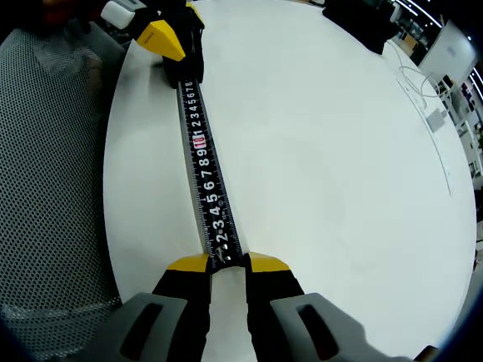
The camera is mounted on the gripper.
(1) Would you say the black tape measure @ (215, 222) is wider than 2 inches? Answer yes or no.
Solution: no
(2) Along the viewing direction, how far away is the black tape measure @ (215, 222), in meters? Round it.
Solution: Approximately 0.13 meters.
